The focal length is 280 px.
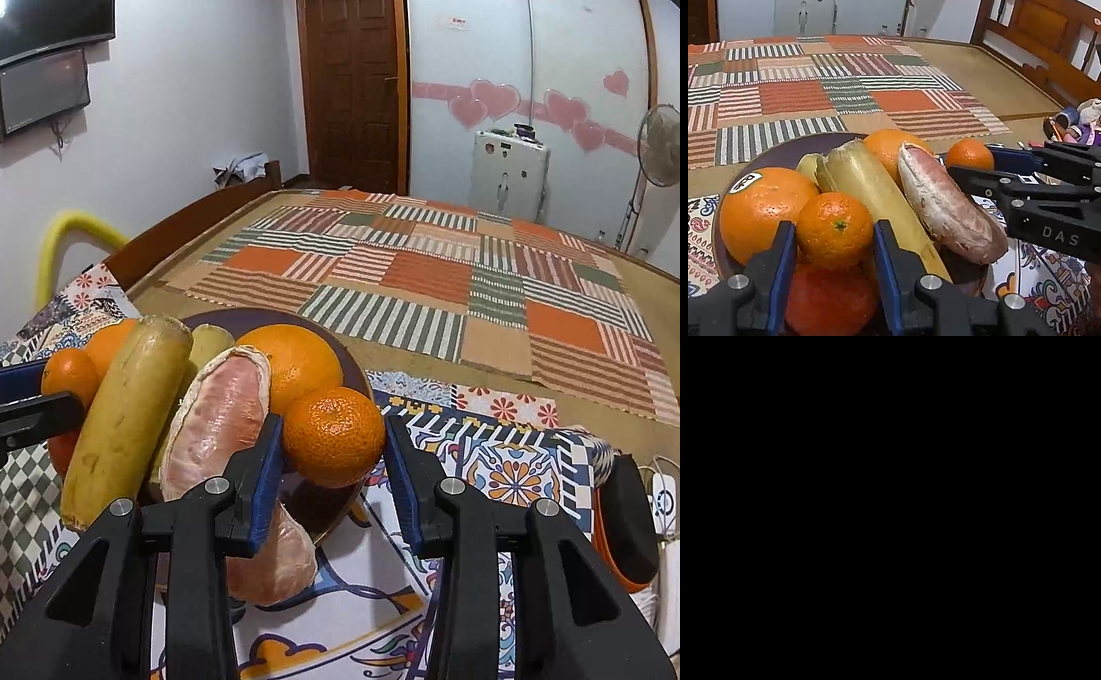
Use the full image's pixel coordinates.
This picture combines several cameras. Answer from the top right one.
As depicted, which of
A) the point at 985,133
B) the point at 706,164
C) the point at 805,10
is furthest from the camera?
the point at 805,10

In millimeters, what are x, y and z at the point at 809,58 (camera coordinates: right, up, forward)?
(-288, 384, 906)

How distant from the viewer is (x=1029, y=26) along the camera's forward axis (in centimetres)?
123.6

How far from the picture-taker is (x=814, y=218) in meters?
0.11

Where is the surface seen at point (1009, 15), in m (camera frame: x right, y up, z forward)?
(0.687, 0.819, 1.328)

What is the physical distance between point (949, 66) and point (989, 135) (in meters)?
0.51

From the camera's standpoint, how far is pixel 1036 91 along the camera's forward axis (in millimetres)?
1228

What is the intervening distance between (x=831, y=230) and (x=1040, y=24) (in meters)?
1.52

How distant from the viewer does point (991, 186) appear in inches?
6.71

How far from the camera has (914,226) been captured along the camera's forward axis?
14.0 centimetres

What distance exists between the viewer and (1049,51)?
3.860 ft

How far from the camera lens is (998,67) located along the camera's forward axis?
134.1 cm

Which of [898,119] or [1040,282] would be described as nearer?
[1040,282]

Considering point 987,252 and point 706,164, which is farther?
point 706,164

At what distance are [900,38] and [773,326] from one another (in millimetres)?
1430

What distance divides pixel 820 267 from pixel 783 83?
74.6 cm

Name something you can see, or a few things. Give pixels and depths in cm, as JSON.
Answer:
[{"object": "fruit plate", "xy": [763, 155], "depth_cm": 21.6}]

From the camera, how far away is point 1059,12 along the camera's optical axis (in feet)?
3.46
